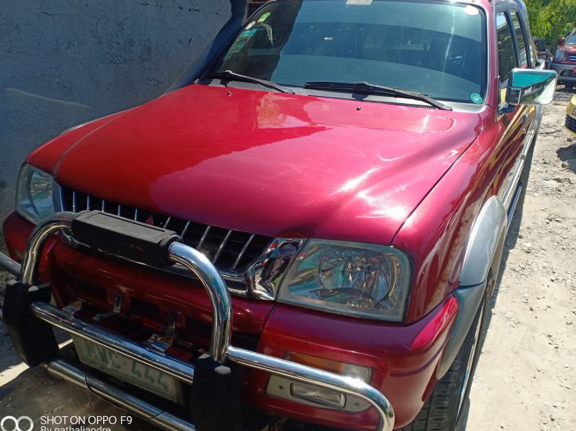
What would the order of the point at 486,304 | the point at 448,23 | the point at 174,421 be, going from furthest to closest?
the point at 448,23, the point at 486,304, the point at 174,421

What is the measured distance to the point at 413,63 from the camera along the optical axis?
8.28 ft

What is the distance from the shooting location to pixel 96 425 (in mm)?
2232

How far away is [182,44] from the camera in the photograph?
4885 millimetres

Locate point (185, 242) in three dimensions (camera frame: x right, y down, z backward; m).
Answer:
(-0.34, 0.09, -1.69)

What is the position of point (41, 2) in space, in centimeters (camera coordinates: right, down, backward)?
(-174, -150, -362)

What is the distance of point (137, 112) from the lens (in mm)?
2447

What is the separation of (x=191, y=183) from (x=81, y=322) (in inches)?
22.6

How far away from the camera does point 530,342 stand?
298 centimetres

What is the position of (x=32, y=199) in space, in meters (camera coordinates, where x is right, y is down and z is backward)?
(-1.07, -0.07, -2.15)

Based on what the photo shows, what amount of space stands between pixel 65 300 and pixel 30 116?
2262mm

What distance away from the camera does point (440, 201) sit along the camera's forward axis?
5.45ft

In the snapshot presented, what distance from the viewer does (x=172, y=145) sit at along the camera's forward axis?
1951mm

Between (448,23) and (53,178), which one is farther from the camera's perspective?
(448,23)

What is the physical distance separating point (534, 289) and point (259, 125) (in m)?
2.49

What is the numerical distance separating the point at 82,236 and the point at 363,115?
125 cm

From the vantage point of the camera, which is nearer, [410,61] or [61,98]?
[410,61]

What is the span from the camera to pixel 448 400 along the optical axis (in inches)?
72.2

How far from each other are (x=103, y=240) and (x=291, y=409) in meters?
0.76

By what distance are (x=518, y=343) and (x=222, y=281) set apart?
2242mm

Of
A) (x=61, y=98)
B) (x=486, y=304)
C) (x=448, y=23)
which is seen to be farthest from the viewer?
(x=61, y=98)

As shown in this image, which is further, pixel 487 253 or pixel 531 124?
pixel 531 124

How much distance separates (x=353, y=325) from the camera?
1.50 metres
